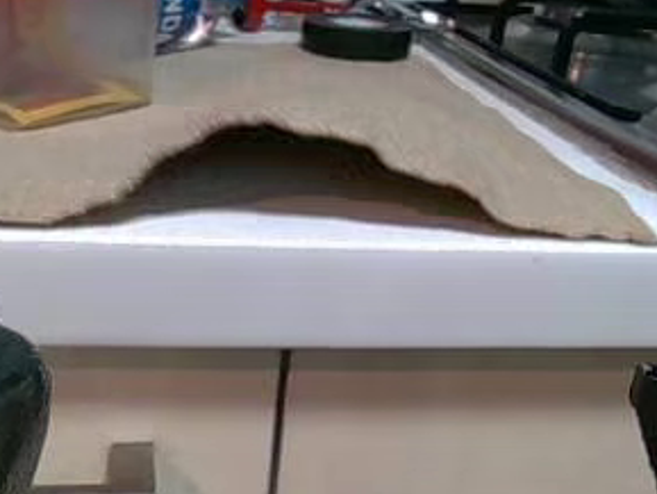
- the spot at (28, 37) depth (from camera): 362 mm.
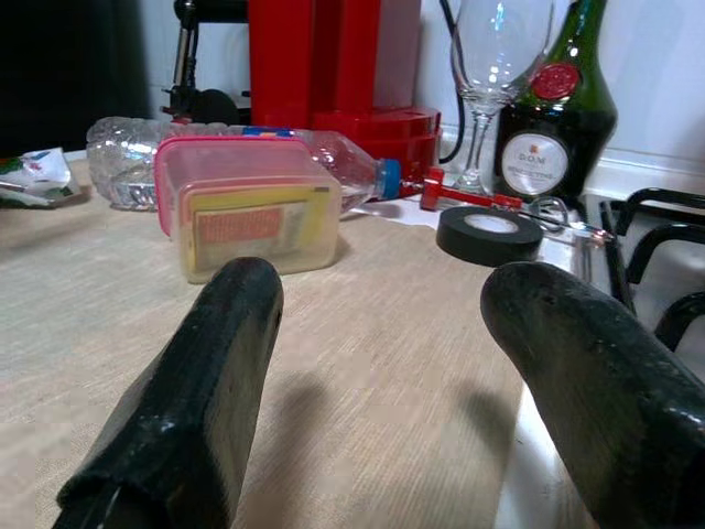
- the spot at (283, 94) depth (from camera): 383 mm.
